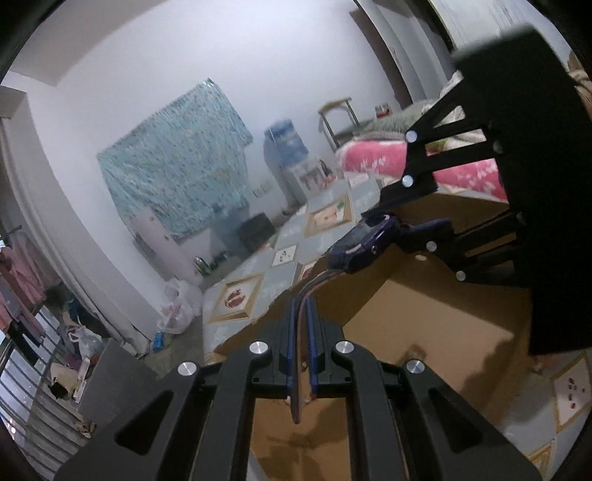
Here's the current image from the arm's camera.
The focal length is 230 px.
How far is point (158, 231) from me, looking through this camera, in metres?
1.510
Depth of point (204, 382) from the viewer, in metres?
0.063
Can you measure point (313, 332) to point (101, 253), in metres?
1.632
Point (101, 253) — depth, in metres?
1.089
